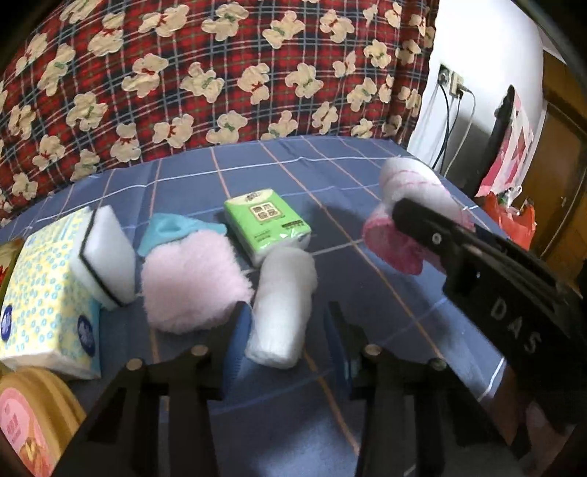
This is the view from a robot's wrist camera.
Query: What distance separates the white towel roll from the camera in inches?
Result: 4.4
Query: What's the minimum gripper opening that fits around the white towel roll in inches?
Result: 1.3
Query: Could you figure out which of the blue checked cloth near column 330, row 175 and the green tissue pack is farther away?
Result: blue checked cloth
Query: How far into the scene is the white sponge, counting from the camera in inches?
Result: 4.4
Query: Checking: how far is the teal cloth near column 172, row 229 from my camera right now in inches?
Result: 6.0
